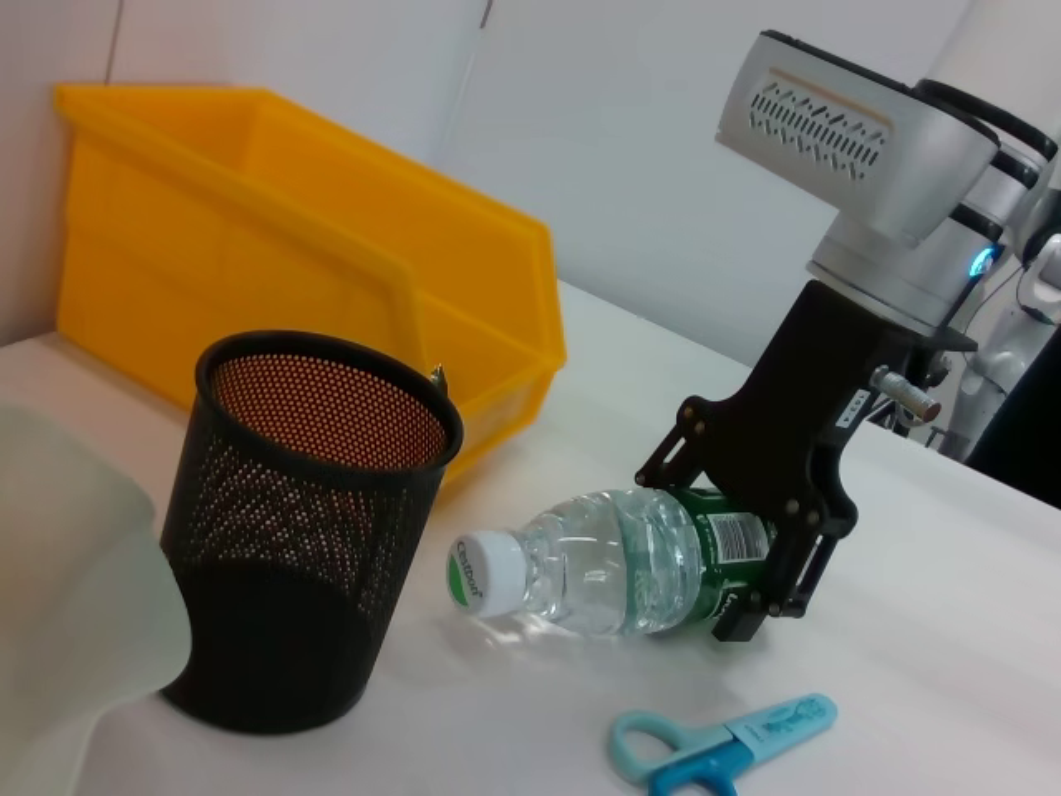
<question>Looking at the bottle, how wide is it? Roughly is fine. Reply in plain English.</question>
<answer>The width across the bottle works out to 6 cm.</answer>
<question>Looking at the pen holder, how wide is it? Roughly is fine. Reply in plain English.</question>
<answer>The width across the pen holder works out to 8 cm.</answer>
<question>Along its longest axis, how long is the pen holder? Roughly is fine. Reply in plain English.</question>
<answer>The estimate for the length of the pen holder is 13 cm.</answer>
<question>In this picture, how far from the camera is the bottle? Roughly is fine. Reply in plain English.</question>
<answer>The estimated depth of the bottle from the camera is 40 cm.</answer>
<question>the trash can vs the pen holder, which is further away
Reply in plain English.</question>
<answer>Between the trash can and the pen holder, the greater distance from the camera belongs to the trash can.</answer>
